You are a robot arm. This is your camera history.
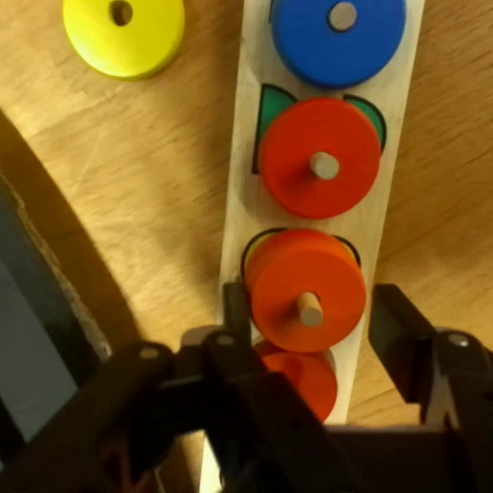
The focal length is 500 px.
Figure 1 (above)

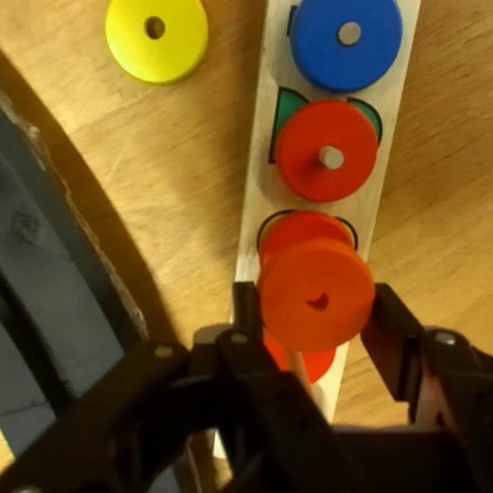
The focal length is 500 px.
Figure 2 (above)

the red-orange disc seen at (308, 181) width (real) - 0.036 m.
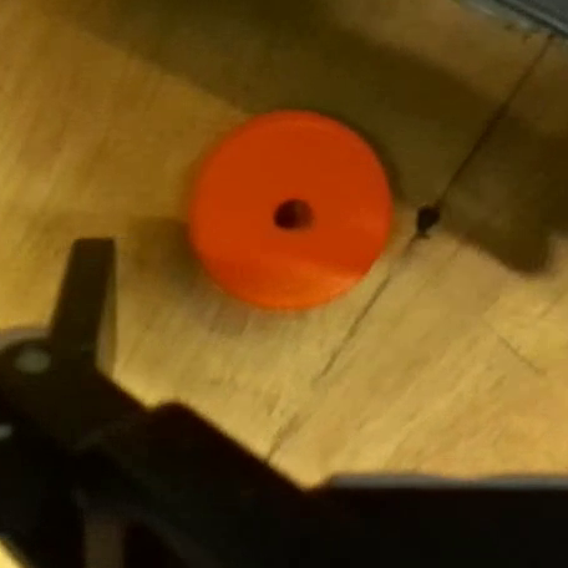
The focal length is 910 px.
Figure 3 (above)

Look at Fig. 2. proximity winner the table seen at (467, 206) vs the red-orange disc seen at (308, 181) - The red-orange disc.
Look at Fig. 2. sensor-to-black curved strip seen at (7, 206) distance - 0.170 m.
